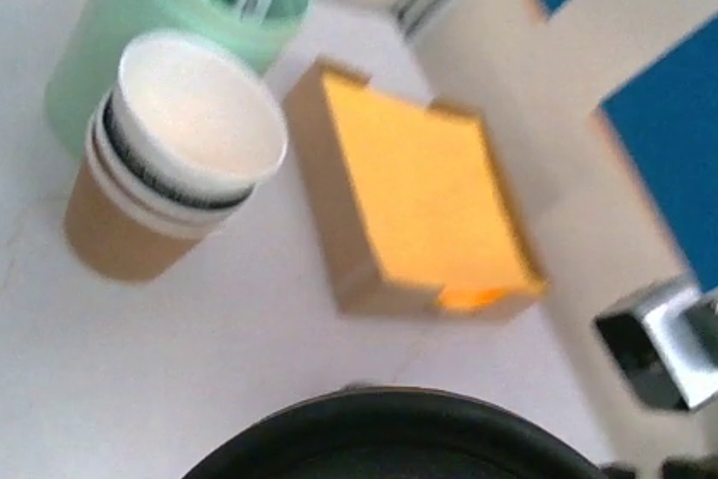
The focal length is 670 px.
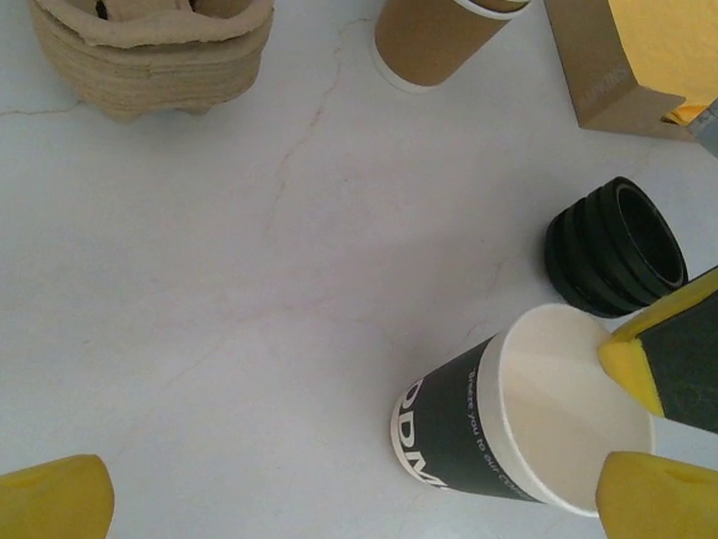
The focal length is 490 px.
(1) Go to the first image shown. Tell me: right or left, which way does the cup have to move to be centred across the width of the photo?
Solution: Right
